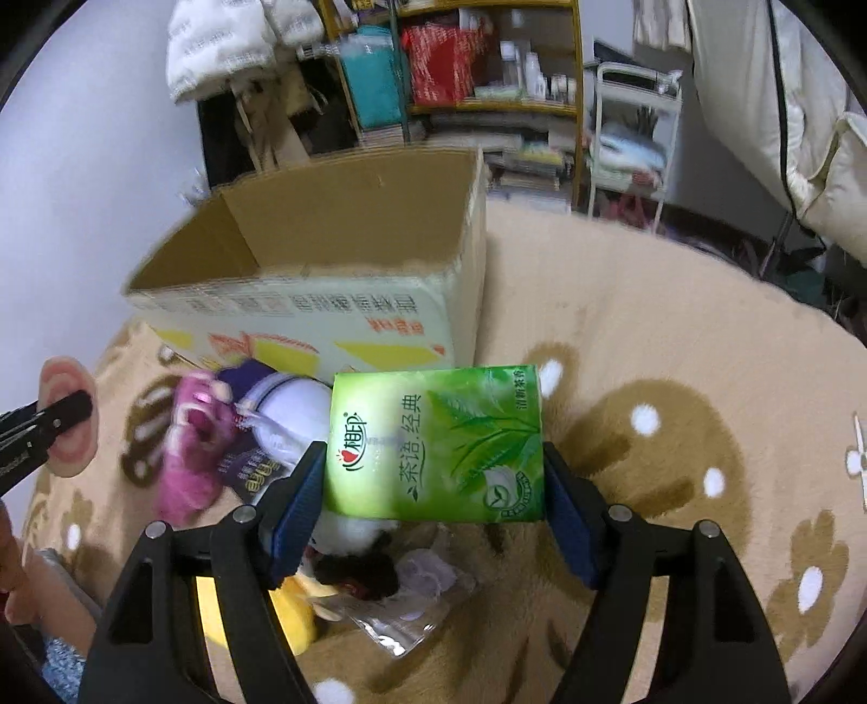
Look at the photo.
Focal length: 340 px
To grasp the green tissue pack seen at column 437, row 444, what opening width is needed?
approx. 1.9 in
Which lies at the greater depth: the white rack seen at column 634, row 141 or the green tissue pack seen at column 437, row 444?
the white rack
